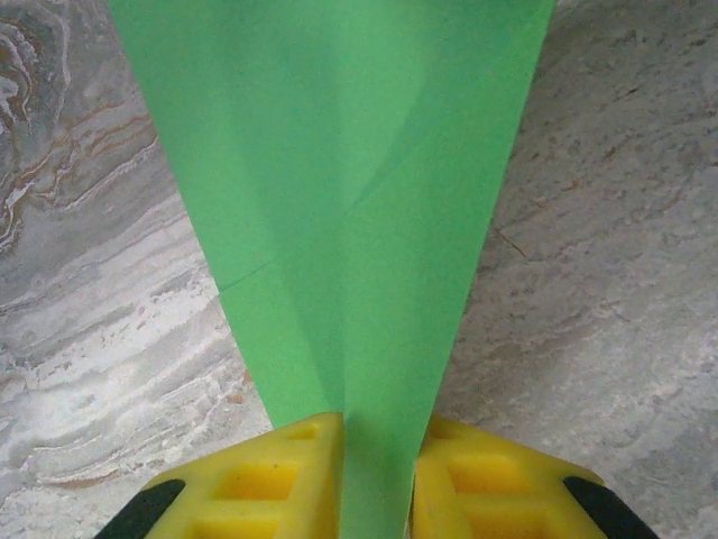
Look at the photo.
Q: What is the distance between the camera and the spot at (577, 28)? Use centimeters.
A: 10.0 centimeters
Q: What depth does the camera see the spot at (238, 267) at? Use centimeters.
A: 11.4 centimeters
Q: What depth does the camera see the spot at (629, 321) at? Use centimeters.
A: 9.8 centimeters
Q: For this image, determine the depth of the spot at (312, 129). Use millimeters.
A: 108 millimeters
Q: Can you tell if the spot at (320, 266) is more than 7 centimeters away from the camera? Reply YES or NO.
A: YES
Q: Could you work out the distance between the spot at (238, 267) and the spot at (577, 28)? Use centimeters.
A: 9.9 centimeters
